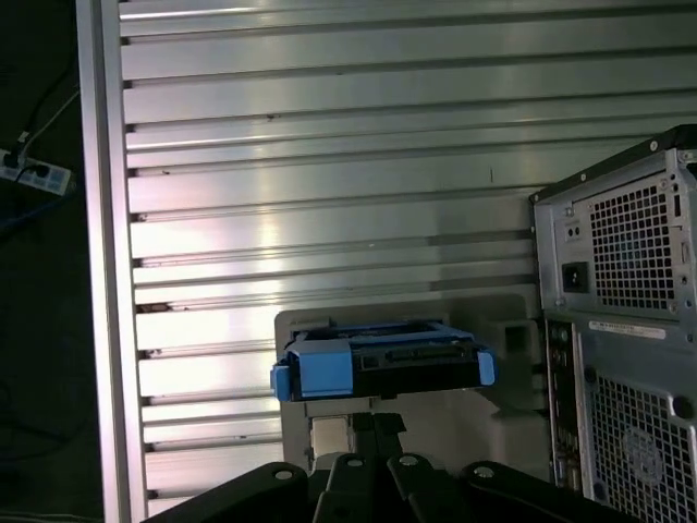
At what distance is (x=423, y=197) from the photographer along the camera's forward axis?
386 mm

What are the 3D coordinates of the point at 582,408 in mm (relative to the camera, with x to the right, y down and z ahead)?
(175, 105, 317)

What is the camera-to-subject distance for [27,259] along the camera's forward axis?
1178 millimetres

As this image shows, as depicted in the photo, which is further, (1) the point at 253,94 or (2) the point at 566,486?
(1) the point at 253,94

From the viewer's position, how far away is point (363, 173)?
0.386 m

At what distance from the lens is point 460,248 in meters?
0.384

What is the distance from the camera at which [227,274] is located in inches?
14.94

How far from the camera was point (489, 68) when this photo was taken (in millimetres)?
393

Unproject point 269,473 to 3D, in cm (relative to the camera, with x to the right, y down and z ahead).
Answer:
(-1.9, 5.1, 10.5)

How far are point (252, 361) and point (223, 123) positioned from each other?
0.697 feet

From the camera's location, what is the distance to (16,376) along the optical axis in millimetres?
1162

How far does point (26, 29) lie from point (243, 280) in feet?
4.531

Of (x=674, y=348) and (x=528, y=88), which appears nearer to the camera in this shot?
(x=674, y=348)

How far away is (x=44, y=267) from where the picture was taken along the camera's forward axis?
1.179m

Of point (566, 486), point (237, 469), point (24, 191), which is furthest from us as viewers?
point (24, 191)

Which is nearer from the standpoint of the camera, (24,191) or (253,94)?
(253,94)

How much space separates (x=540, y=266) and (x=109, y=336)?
379 mm

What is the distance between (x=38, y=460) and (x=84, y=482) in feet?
0.447

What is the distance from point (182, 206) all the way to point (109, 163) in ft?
0.251

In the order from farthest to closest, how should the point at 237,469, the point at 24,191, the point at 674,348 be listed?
the point at 24,191
the point at 237,469
the point at 674,348

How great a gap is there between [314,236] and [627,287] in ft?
0.788

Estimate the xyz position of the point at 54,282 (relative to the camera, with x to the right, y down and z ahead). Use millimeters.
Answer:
(-801, 45, 1178)

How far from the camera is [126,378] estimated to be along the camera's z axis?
1.218ft
